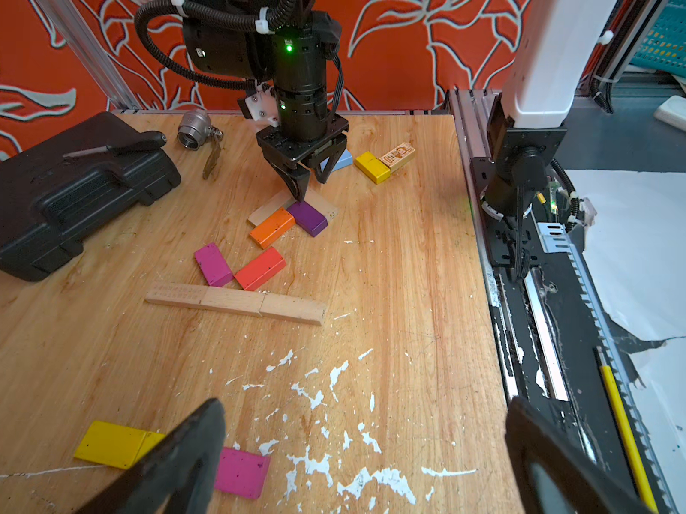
> Plotting raw top-origin pixel (x, y) centers on a standard y-up chart, which point sits nearer the chart's bottom, the yellow block at <372, 166> or the purple block at <209, 258>?
the yellow block
> In a pixel editor, which arrow, left or right, would you hold to drag a marker placed on the yellow block at <372, 166> over to the magenta block at <243, 468>?
left
> If something is placed just right of the magenta block at <243, 468> in the picture, is it on the side of the magenta block at <243, 468> that faces the yellow block at <372, 166>?
yes
> Where, left or right, would the purple block at <209, 258> be in a top-bottom flipped copy of the picture?
left
> Comparing closeness to the camera, which of these claims is a mistake: the magenta block at <243, 468> is nearer or the purple block at <209, 258> is nearer?
the purple block is nearer
